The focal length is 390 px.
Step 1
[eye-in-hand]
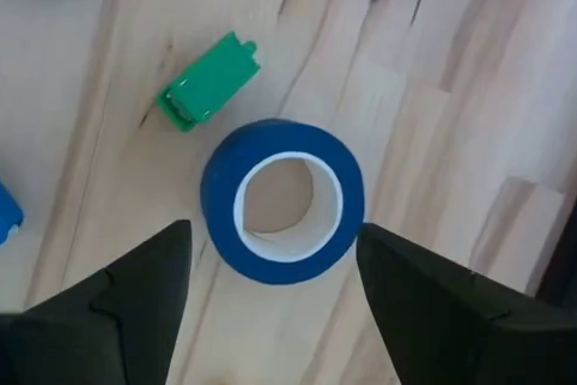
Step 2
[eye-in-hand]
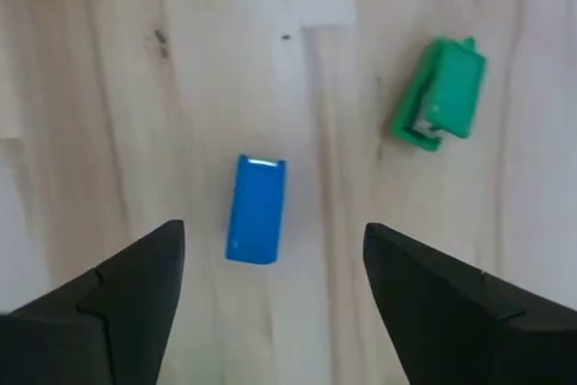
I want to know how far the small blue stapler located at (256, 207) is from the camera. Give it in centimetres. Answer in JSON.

{"result_cm": 13.4}

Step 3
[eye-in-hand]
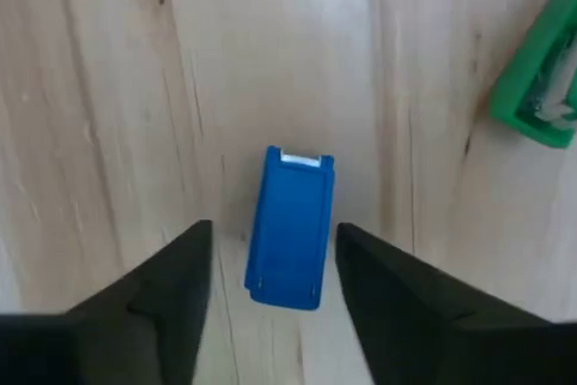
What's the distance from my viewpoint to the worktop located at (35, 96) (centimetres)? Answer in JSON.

{"result_cm": 10.5}

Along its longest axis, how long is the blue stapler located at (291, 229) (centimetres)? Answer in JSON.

{"result_cm": 3.8}

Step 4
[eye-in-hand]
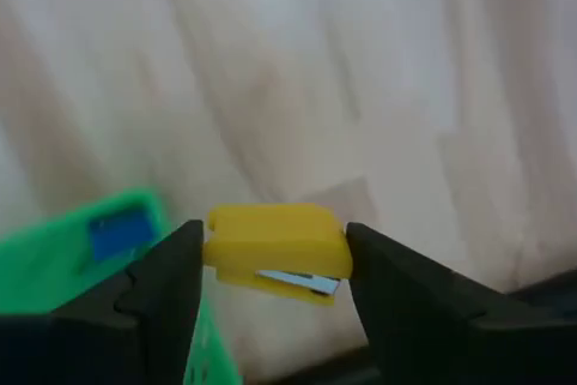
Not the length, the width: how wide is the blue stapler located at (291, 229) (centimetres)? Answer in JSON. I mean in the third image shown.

{"result_cm": 1.8}

